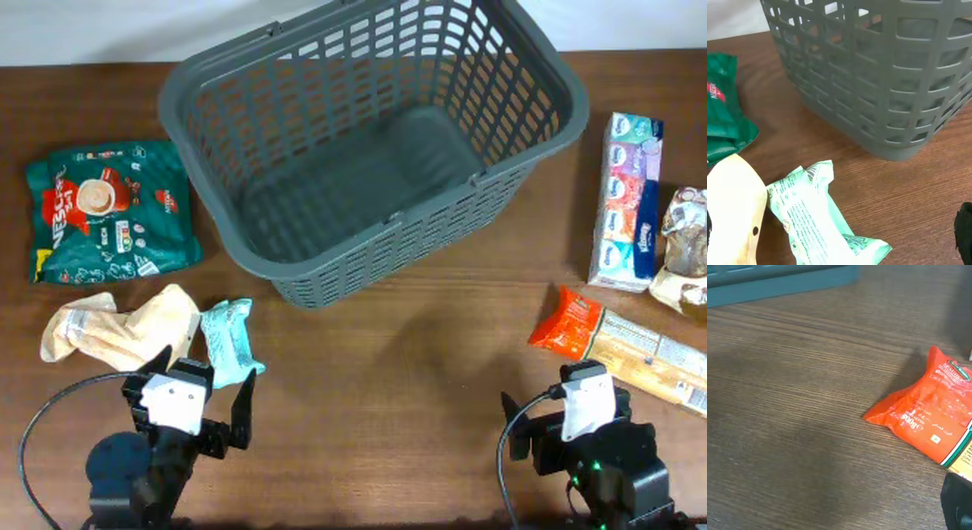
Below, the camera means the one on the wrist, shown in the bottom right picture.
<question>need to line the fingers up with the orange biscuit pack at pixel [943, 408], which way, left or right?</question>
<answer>Right</answer>
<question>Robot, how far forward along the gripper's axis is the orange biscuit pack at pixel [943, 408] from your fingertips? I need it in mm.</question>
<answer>84mm</answer>
